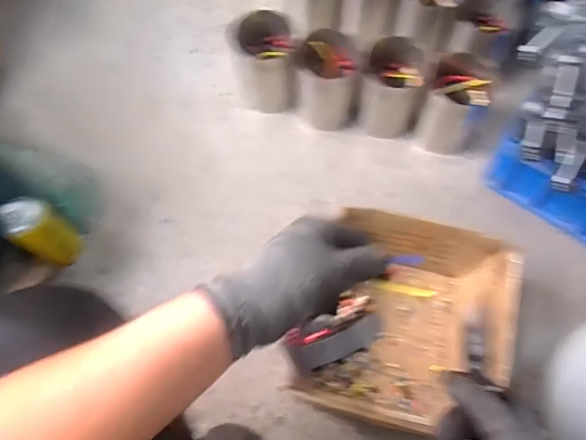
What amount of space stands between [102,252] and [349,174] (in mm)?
484

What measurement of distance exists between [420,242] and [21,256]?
0.68 metres

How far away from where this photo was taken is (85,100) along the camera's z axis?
1.02 m

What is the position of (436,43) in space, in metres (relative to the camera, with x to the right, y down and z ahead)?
(0.293, -0.360, 0.980)

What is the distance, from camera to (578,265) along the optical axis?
0.87m

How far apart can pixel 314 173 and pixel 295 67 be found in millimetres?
207

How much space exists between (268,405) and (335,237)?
0.49m

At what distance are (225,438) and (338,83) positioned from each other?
0.64 metres

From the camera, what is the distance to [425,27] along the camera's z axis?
97.5 centimetres

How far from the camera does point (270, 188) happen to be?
98.1 centimetres

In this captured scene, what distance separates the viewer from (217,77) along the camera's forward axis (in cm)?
96.3

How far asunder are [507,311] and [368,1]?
66.1cm

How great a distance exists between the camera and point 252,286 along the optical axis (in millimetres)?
331

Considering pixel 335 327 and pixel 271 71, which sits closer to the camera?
pixel 335 327

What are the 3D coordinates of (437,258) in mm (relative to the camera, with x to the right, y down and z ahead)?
(243, 64, 807)

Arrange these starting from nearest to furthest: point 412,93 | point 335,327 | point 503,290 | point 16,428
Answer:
1. point 16,428
2. point 335,327
3. point 503,290
4. point 412,93

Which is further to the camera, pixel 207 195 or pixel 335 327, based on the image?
pixel 207 195

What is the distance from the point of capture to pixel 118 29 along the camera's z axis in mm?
1074

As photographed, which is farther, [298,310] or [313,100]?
[313,100]

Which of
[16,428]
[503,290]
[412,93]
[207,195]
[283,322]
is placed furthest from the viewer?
[207,195]

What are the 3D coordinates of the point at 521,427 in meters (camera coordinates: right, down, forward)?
(0.172, 0.156, 0.358)

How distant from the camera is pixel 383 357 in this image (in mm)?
794

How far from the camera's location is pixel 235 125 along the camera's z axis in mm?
1012
